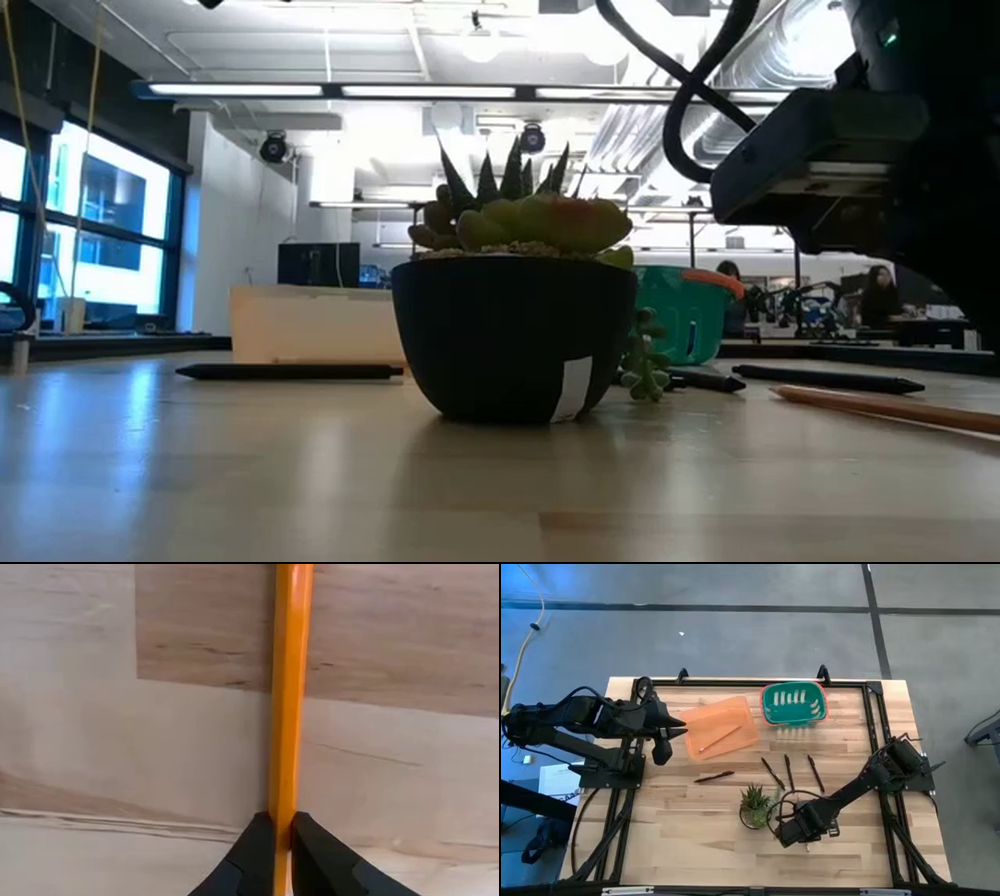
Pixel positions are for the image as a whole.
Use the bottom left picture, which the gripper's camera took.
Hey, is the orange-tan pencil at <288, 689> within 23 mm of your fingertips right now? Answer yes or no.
No
